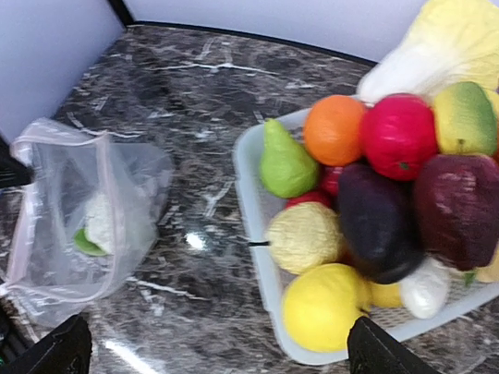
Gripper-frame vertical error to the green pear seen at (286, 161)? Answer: For the arm to point straight at the green pear seen at (286, 161), its up/down shift in the gripper's frame is 3.7 centimeters down.
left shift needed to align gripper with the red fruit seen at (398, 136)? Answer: nope
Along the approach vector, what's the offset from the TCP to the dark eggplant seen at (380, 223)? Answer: It's 12.0 centimeters.
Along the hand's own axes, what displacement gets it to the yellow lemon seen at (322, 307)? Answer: Move the gripper 7.9 centimeters right, 9.9 centimeters down and 9.6 centimeters forward.
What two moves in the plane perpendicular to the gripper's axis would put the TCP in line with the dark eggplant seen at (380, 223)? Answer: Shift 12.2 centimeters right and 3.8 centimeters down.
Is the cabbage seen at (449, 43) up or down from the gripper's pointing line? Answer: In the gripper's own frame, the vertical direction toward the cabbage seen at (449, 43) is up.
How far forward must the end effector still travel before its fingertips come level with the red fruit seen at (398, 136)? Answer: Roughly 15.7 centimeters.
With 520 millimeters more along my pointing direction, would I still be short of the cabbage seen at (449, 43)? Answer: nope
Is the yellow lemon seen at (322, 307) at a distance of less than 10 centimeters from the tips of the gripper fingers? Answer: nope
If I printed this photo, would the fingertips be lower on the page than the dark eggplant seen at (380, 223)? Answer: Yep.
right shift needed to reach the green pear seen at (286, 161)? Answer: yep
